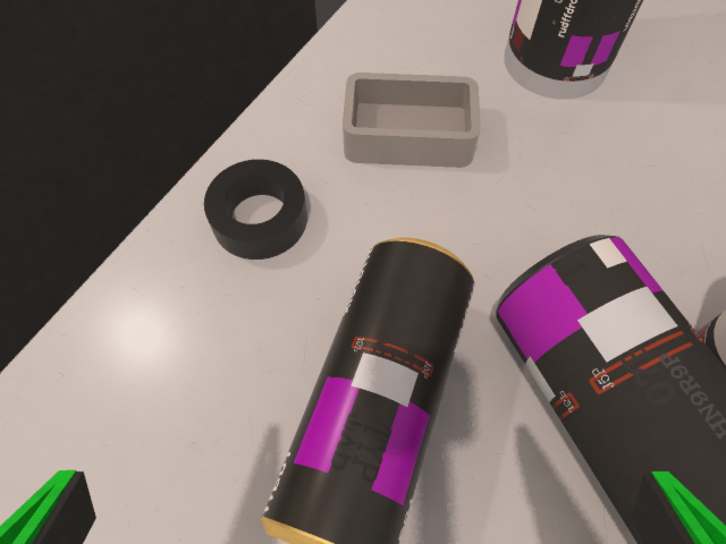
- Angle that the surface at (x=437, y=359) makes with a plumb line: 41°
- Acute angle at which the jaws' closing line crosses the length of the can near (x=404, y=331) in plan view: 71°
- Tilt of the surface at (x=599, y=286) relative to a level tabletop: 9°
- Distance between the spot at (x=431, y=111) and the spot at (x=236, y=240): 14.7 cm
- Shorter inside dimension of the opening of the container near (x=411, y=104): 3.7 cm
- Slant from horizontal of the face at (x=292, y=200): 0°
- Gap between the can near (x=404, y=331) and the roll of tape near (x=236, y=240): 4.6 cm
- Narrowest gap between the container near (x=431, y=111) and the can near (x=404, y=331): 7.5 cm
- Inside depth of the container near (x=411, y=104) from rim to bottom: 2.0 cm
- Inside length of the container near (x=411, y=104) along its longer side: 6.7 cm
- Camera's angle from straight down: 28°
